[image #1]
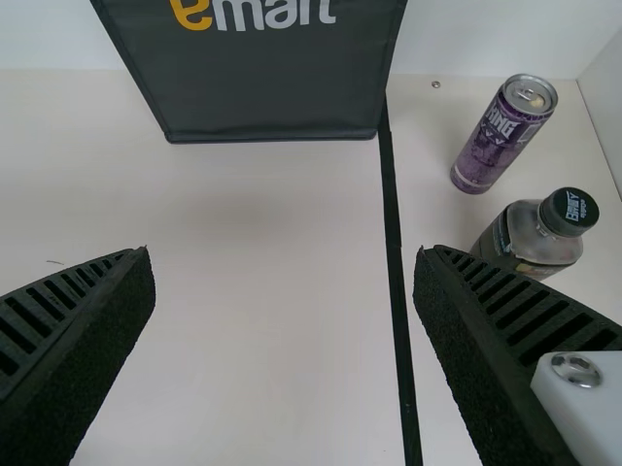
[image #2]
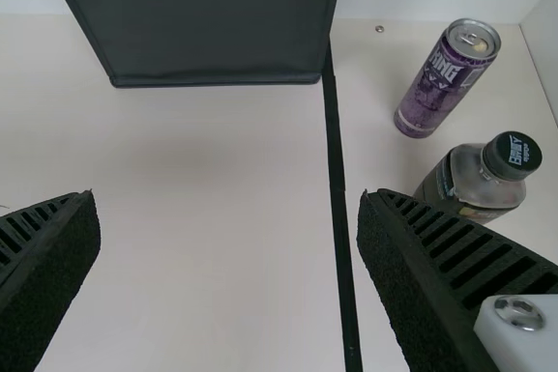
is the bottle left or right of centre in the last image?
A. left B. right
B
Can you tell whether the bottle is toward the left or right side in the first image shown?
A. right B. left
A
